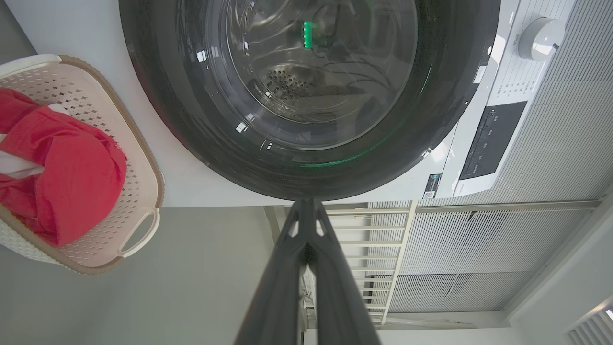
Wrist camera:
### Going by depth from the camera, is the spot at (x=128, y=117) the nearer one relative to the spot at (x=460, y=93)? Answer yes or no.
no

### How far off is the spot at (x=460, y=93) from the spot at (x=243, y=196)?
approx. 43.9 cm

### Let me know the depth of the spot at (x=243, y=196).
approx. 51.1 cm

